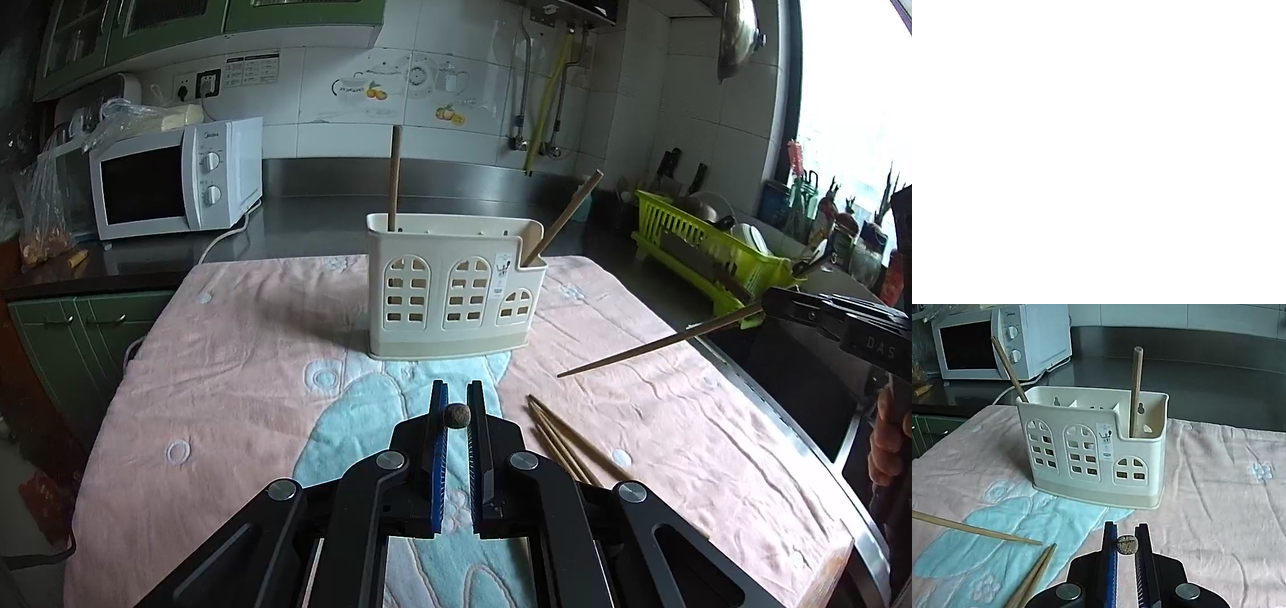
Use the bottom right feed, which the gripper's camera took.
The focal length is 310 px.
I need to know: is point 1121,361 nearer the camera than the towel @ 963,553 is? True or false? false
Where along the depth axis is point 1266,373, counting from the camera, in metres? Point 1266,373 sits about 0.944 m away.
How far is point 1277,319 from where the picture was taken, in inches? Estimated at 34.6 in.
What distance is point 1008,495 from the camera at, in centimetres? Roughly 46.4 cm from the viewpoint.
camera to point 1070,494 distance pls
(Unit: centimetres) Close to 44.4 cm.
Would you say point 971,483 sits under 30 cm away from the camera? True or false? false
